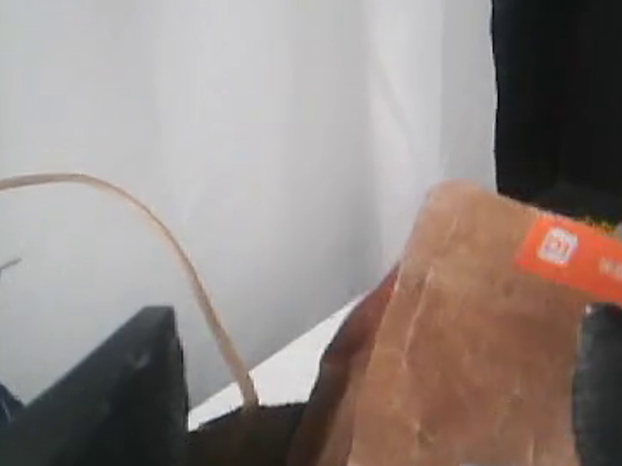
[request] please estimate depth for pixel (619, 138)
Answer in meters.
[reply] 1.991 meters.
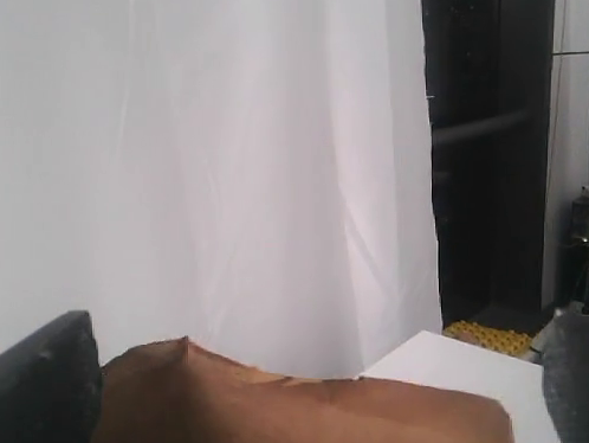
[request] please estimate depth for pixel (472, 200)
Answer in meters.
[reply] 2.430 meters.
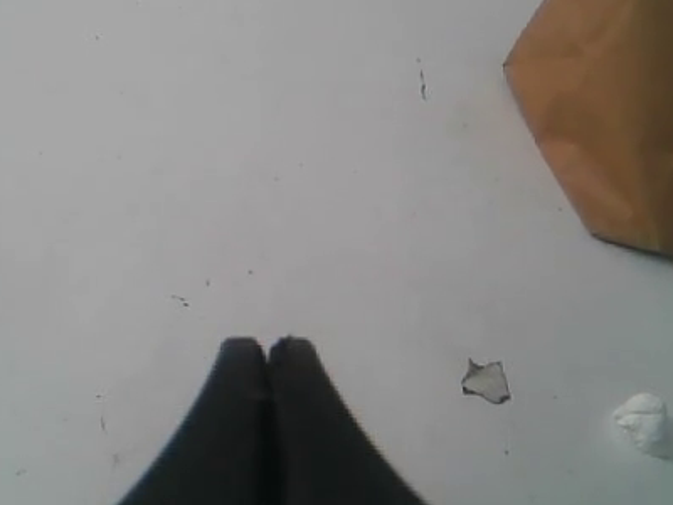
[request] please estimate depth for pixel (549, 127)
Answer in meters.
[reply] 0.478 meters.
